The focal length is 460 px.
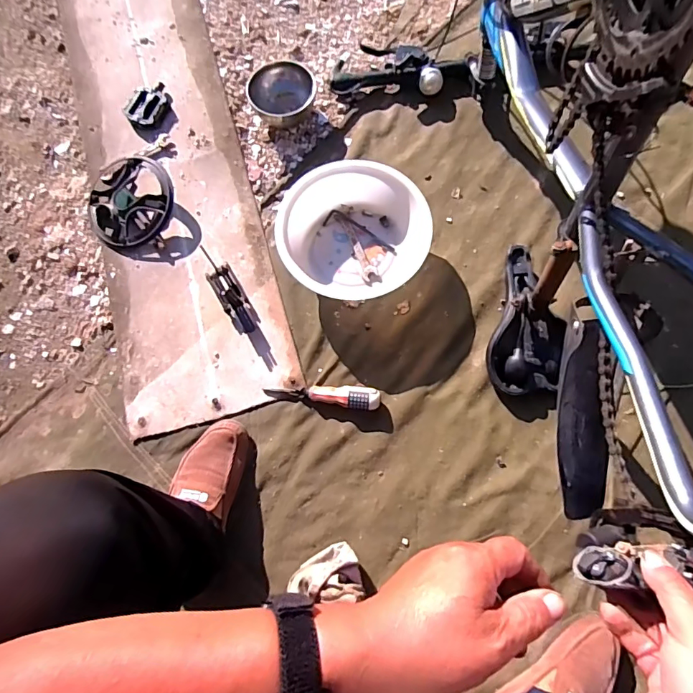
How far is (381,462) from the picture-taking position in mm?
739

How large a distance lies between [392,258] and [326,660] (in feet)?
2.144

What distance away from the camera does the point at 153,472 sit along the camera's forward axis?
748 mm

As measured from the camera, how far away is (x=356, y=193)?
0.839m

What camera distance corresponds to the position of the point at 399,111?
88.5 cm

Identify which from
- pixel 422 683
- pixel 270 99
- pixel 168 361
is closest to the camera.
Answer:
pixel 422 683

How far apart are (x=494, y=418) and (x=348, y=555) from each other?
0.313m

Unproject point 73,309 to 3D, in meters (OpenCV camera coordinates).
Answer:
(-0.498, -0.067, 0.834)

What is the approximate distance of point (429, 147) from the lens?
2.835ft

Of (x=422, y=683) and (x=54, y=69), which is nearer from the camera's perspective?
(x=422, y=683)

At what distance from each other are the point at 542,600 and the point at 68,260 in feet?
2.975

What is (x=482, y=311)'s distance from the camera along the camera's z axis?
0.786m

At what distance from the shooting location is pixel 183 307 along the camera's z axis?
31.91 inches

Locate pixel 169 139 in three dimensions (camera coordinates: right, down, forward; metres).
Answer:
(-0.341, -0.399, 0.882)

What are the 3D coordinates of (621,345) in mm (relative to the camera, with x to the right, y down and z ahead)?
(229, -1, 380)

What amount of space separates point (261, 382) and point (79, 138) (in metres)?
0.609

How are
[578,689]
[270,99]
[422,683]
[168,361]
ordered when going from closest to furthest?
1. [422,683]
2. [578,689]
3. [168,361]
4. [270,99]

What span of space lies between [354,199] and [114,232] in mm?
440

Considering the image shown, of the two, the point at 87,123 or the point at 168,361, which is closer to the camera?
the point at 168,361

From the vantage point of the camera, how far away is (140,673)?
221 mm

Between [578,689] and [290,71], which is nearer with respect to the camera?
[578,689]

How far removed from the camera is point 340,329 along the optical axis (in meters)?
0.785

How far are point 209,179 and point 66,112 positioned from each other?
1.067 feet
